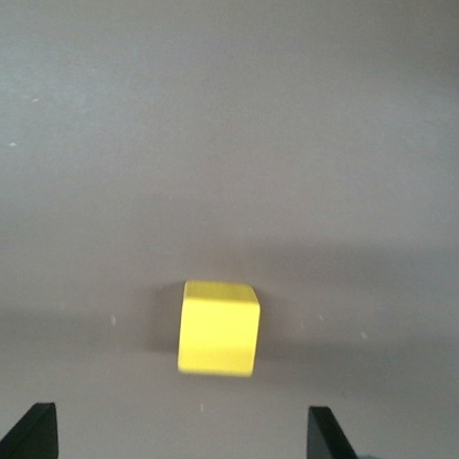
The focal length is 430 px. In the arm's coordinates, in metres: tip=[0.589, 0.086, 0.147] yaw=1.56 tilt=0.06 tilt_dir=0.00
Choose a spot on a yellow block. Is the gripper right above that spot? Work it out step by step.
Yellow block: pixel (220, 311)
Where the gripper would land: (195, 324)
Gap right in the picture ~ 0.015 m
Gap up in the picture ~ 0.008 m
Picture right, in the arm's axes = (cos(yaw), sin(yaw)) = (cos(1.56), sin(1.56)) = (0.011, 1.000)
Picture up, in the arm's axes = (-sin(yaw), cos(yaw)) = (-1.000, 0.011)
Move = gap right * picture right + gap up * picture up = 0.015 * (0.011, 1.000) + 0.008 * (-1.000, 0.011) = (-0.008, 0.015) m
New position = tip + move = (0.589, 0.086) + (-0.008, 0.015) = (0.581, 0.101) m
Length of the move = sqrt((-0.008)**2 + 0.015**2) = 0.017 m
Lined up (within 0.02 m)? 0.017 < 0.02, so yes
